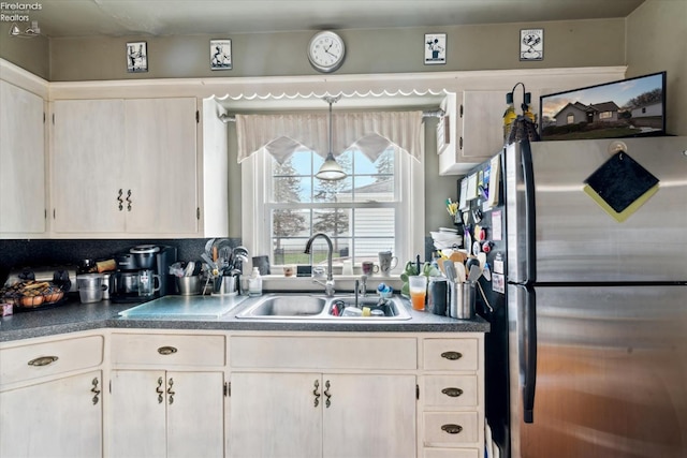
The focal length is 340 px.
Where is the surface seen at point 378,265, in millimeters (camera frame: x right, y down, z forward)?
(244, 255, 2346)

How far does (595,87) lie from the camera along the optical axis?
148 centimetres

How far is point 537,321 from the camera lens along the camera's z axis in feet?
4.18

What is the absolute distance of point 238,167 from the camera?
238 cm

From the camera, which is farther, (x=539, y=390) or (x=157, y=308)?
(x=157, y=308)

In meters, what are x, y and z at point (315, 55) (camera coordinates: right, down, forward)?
(-0.16, -0.98, 1.89)

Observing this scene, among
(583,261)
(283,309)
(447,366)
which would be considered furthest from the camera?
(283,309)

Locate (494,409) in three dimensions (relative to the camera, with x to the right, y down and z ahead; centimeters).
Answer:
(72, 86, 160)

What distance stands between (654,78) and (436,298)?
1.31m

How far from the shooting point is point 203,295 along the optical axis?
7.11 ft

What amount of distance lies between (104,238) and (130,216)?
10.4 inches

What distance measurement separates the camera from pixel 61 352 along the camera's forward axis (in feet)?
5.11

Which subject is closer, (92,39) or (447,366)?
(447,366)

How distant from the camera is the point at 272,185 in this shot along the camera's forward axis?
8.03 feet

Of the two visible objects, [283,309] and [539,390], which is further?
[283,309]

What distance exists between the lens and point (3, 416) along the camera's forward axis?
1454 millimetres

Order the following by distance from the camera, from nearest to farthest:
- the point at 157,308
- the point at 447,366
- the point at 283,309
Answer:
the point at 447,366 < the point at 157,308 < the point at 283,309

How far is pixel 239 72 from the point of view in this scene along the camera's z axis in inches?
76.5

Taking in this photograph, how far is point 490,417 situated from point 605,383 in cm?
58

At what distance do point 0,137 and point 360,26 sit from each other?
6.51 feet

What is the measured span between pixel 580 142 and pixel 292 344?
147 cm

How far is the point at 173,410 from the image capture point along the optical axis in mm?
1610

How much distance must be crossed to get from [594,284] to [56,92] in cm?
290
